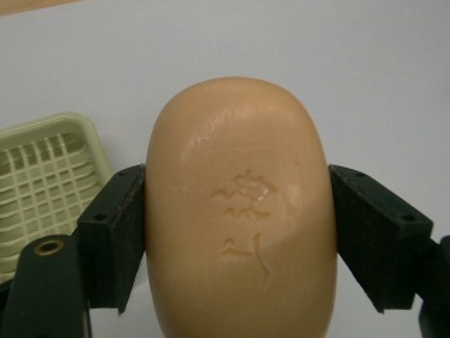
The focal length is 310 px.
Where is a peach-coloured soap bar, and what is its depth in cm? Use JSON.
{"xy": [241, 230], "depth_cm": 7.7}
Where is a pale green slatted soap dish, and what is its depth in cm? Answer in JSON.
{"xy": [37, 172], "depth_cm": 20.7}
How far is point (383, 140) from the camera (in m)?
0.268
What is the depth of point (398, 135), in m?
0.272
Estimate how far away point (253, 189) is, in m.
0.079
